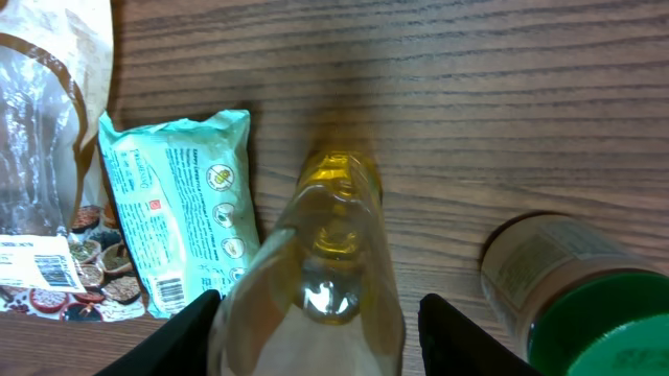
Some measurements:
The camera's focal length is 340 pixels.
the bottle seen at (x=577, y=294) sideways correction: 91 mm right
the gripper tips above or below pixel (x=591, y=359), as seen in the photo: Above
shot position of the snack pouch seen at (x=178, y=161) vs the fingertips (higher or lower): Higher
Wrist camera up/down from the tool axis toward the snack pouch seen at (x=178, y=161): Up
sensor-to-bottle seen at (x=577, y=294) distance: 124 mm
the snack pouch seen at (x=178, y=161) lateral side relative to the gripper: Left
